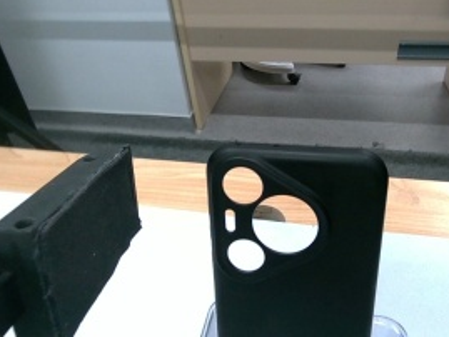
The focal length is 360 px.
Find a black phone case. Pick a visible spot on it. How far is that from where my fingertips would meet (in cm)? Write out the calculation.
Where the fingertips would meet: pixel (294, 157), depth ≈ 11.2 cm
Black phone case: pixel (304, 296), depth ≈ 16.8 cm
Ahead = object depth - fingertip depth = 16.8 - 11.2 = 5.6 cm
Right of the fingertips ≈ 0.9 cm
Down from the fingertips ≈ 6.8 cm
Straight-line distance = √(ahead² + right² + down²) = √(5.6² + 0.9² + 6.8²) = 8.9 cm
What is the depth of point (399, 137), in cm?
151.9
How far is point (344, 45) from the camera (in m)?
1.305
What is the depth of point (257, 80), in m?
2.009
